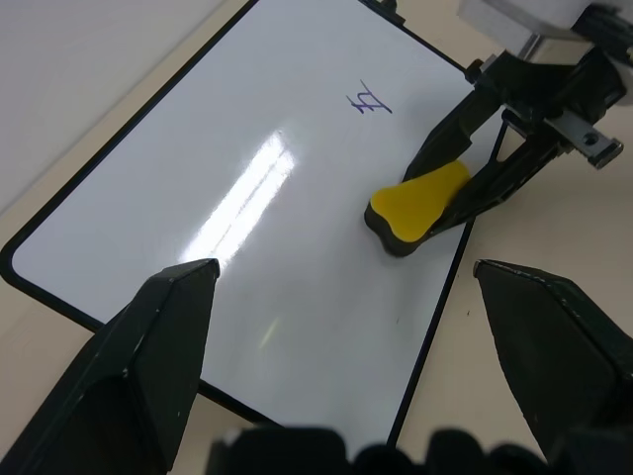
Straight-line distance, the small psi-like squiggle at (368, 102) to point (573, 91): 118 mm.
Straight-line distance, point (204, 86) to point (4, 174): 108 mm.
Straight-line distance, point (18, 343) to point (23, 157): 90 mm.
